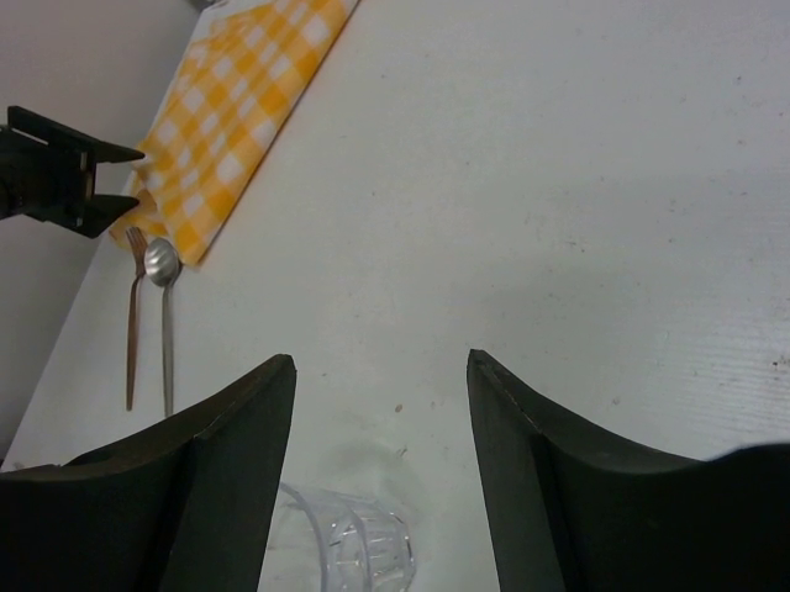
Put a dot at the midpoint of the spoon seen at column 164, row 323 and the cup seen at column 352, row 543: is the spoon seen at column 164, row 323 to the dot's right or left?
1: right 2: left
2
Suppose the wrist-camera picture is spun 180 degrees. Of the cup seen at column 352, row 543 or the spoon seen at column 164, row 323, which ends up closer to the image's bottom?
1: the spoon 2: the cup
1
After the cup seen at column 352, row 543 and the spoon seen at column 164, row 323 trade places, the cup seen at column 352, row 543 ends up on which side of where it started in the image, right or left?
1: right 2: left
2
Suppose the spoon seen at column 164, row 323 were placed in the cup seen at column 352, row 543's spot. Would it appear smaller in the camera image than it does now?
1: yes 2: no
2
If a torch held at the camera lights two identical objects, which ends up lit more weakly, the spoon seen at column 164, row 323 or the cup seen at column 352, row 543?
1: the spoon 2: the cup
1
